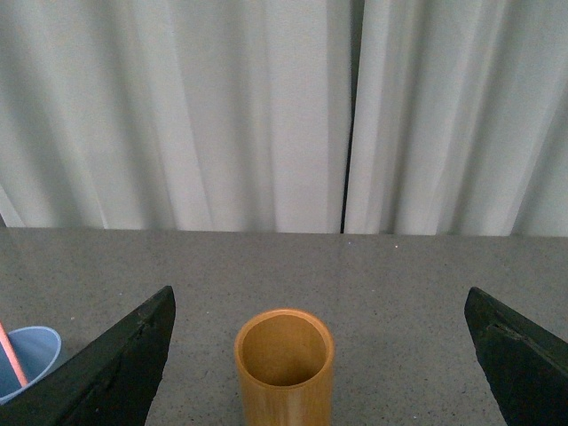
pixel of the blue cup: 27,355
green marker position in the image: no green marker visible
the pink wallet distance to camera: not in the image
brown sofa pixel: no brown sofa in view
